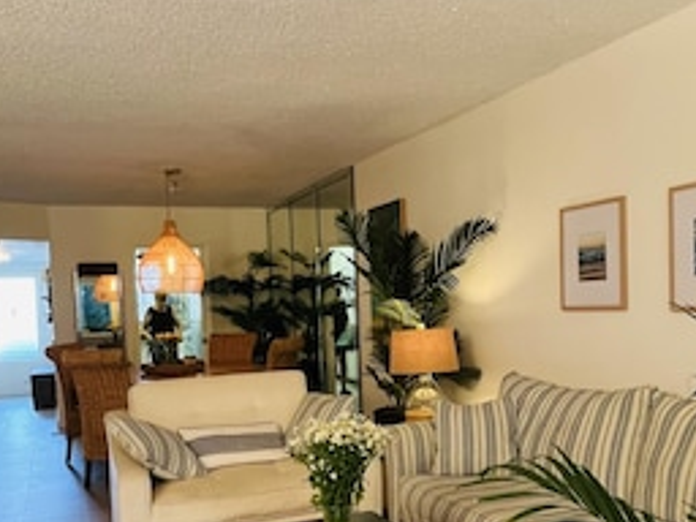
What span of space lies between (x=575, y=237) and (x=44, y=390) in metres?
7.95

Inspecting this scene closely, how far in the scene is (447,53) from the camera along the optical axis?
3.56 metres

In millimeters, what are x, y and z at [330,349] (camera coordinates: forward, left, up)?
(7243, 191, -934)

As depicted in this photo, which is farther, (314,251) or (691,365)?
(314,251)

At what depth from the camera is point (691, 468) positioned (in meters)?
2.60

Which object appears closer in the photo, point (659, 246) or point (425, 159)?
point (659, 246)

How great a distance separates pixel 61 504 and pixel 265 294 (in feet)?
13.4

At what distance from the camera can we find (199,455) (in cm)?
364

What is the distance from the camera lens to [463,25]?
322cm

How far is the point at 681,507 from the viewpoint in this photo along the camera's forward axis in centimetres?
258

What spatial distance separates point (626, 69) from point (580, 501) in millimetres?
2863

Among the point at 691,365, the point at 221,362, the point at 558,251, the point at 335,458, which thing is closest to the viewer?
the point at 335,458

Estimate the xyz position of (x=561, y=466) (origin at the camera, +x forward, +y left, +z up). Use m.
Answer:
(1.06, -0.32, -0.31)

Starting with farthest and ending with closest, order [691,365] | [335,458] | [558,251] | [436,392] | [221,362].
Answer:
1. [221,362]
2. [436,392]
3. [558,251]
4. [691,365]
5. [335,458]

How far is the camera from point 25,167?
19.0 feet

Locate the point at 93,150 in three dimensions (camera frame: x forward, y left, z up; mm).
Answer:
(5315, 1861, 768)

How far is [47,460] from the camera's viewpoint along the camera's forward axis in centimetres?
616

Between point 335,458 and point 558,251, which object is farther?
point 558,251

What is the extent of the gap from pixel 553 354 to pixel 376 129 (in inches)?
80.3

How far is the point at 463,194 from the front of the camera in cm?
478

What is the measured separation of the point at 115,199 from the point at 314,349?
106 inches

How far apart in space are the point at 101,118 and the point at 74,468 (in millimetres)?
3088

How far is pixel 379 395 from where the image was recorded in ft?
19.7
